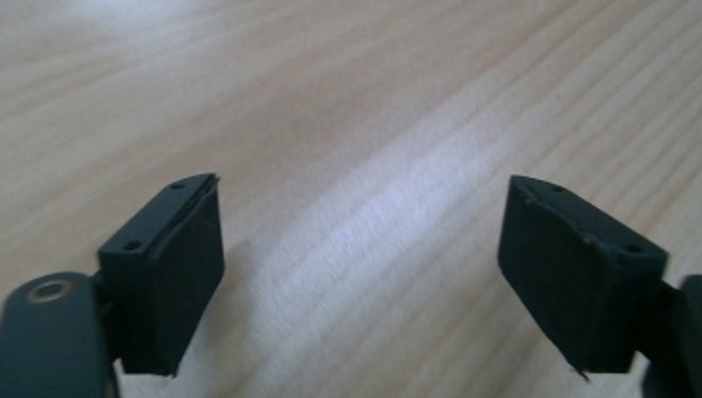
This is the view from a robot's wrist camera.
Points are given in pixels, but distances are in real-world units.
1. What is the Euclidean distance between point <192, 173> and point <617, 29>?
~17.4 cm
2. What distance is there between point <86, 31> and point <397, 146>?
~12.4 cm
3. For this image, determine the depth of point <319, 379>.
~10.1 cm
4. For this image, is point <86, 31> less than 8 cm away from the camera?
no
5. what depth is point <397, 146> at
~13.6 cm
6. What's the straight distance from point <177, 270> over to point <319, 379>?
~4.9 cm
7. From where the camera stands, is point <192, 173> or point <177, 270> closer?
point <177, 270>
